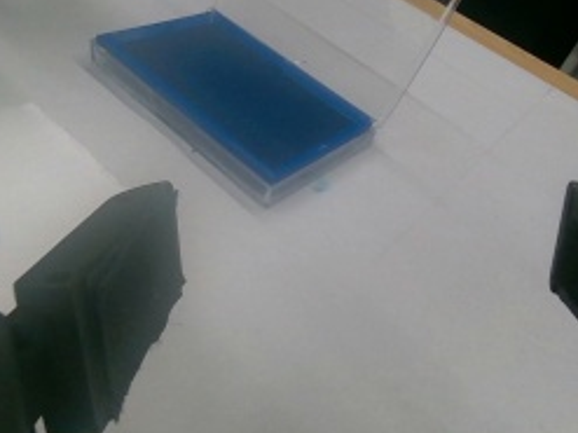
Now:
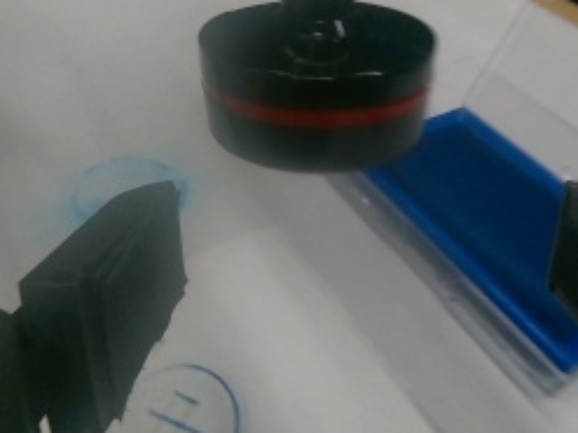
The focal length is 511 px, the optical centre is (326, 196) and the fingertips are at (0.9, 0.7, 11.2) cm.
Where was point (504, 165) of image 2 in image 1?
[246, 53]
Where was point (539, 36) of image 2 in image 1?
out of view
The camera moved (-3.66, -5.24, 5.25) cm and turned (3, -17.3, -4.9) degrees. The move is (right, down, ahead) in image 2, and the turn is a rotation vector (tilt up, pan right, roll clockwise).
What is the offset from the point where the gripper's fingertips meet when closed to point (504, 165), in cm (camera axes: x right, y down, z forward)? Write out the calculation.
Match in image 1: (246, 53)
Lens distortion: small
With the camera's turn undone = (246, 53) rotated by (-3, 17.3, 4.9) degrees = (413, 82)
Parallax in x = 413 - 504 = -91 px
Pixels from centre = 413 - 326 = 87 px
Depth = (focal length · move right - pixels from centre · move ahead) / parallax = (511 · (-3.66) - 87 · 5.25) / (-91) = (-1870.26 - 456.75) / (-91) = -2327.01 / (-91) = 25.6 cm
Right of the camera = (x - centre x) · depth / focal length = (504 - 326) · 25.6 / 511 = 8.9 cm
Down from the camera = (y - centre y) · depth / focal length = (165 - 196) · 25.6 / 511 = -1.6 cm
From the fingertips = (right, down, depth) - fingertips = (8.9, -1.6, 25.6) - (0.9, 0.7, 11.2) = (8.0, -2.3, 14.4) cm
Is that point where the fingertips would close? no
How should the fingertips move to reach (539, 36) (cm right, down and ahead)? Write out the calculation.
Match in image 1: out of view, so can't triangulate
Depth ≈ 26.4 cm
Right of the camera = (x - centre x) · depth / focal length = (539 - 326) · 26.4 / 511 = 11.0 cm
Down from the camera = (y - centre y) · depth / focal length = (36 - 196) · 26.4 / 511 = -8.3 cm
From the fingertips = (right, down, depth) - fingertips = (11.0, -8.3, 26.4) - (0.9, 0.7, 11.2) = (10.1, -9.0, 15.2) cm
Is that point where the fingertips would close? no
